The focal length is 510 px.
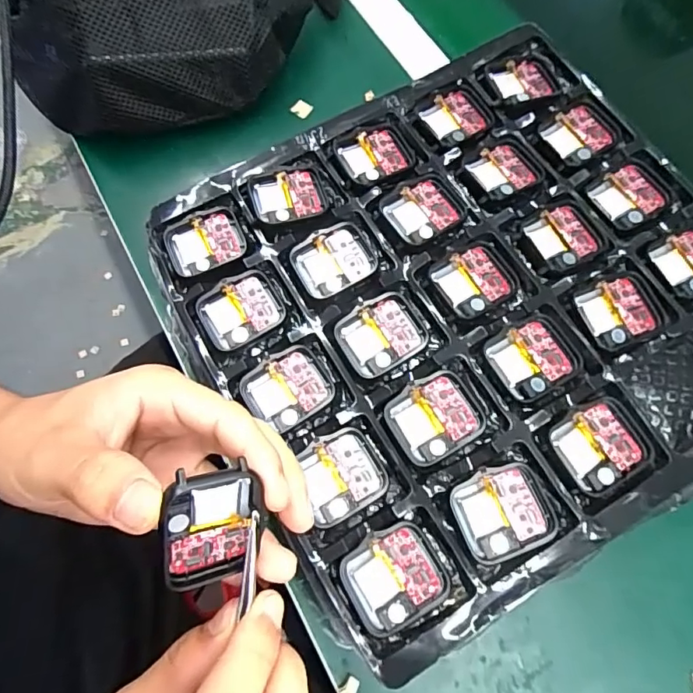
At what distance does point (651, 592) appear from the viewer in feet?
1.126

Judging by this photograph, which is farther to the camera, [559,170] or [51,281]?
[51,281]

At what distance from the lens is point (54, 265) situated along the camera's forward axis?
3.817ft

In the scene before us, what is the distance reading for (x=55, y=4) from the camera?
353 millimetres

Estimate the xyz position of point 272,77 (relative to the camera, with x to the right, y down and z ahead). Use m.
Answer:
(-0.065, -0.236, 0.437)

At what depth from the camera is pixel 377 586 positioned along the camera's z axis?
235 mm

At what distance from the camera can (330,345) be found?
0.889ft

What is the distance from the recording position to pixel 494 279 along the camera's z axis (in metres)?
0.280

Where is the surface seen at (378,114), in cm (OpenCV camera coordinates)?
(1.9, -14.4, 31.1)

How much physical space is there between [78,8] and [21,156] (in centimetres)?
111.0

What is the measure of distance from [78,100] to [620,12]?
1.099 metres

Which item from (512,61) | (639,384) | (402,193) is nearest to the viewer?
(639,384)

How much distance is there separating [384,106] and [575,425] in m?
0.215

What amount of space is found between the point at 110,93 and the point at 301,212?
224mm

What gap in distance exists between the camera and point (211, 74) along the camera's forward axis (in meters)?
0.400

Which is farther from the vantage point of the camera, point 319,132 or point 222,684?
point 319,132

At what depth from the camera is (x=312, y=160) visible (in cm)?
30.3

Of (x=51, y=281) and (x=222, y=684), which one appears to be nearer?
(x=222, y=684)

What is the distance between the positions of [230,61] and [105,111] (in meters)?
0.109

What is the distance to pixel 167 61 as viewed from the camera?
385 mm

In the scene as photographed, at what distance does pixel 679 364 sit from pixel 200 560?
255 millimetres

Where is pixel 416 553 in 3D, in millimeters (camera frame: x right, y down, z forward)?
(32, 94, 237)

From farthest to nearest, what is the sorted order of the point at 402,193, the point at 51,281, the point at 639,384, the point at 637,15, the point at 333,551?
the point at 51,281
the point at 637,15
the point at 402,193
the point at 639,384
the point at 333,551
